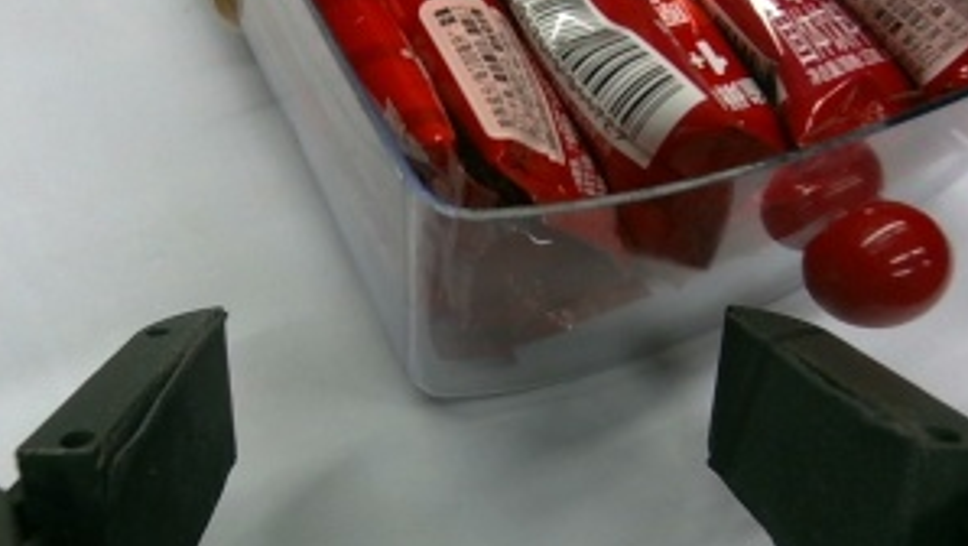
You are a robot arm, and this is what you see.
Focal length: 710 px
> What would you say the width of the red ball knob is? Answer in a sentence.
Edge to edge, the red ball knob spans 0.017 m.
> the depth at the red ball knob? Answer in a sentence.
Relative to the camera, the red ball knob sits at a depth of 0.092 m.
